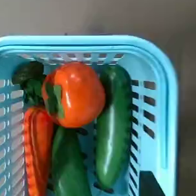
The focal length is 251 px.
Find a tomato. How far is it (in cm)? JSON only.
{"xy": [73, 93], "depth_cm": 29.7}
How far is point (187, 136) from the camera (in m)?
0.378
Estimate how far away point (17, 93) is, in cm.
34.8
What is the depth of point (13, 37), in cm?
23.3
